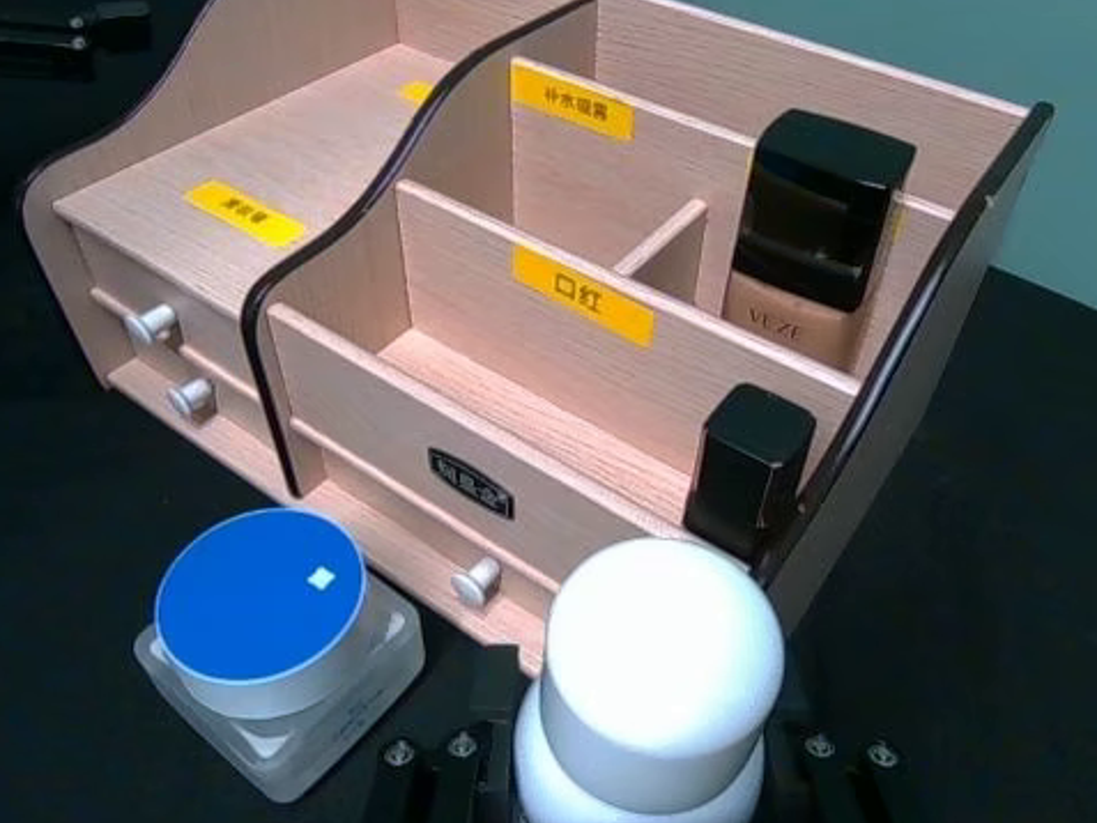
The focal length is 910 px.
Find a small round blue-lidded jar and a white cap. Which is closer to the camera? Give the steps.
Small round blue-lidded jar: at (258, 605), depth ≈ 23.3 cm
White cap: at (661, 674), depth ≈ 12.0 cm
Compare the depths: 12.0 < 23.3
Closer: white cap
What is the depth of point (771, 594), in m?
0.202
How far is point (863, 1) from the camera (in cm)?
42.9
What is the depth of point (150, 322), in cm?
29.8
